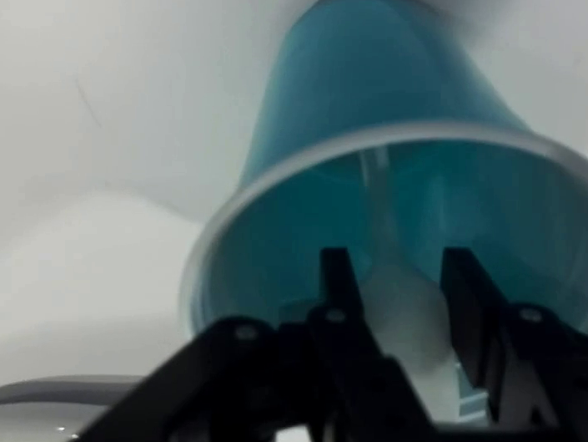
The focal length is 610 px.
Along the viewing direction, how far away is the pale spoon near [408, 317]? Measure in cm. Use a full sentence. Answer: The depth of the pale spoon near [408, 317] is 15.9 centimeters.
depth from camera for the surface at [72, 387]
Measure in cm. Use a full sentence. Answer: In camera coordinates, the surface at [72, 387] has a depth of 33.2 centimeters.
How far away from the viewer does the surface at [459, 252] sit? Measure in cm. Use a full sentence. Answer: In this image, the depth of the surface at [459, 252] is roughly 16.3 centimeters.
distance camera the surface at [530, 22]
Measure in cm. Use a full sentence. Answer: The surface at [530, 22] lies at roughly 21.9 centimeters from the camera.
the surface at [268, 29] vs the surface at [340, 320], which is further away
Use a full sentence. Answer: Between the surface at [268, 29] and the surface at [340, 320], the greater distance from the camera belongs to the surface at [268, 29].
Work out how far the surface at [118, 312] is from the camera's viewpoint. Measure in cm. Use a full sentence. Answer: In this image, the depth of the surface at [118, 312] is roughly 30.1 centimeters.
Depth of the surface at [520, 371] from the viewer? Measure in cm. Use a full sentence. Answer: Measured from the camera, the surface at [520, 371] is 11.1 centimeters away.
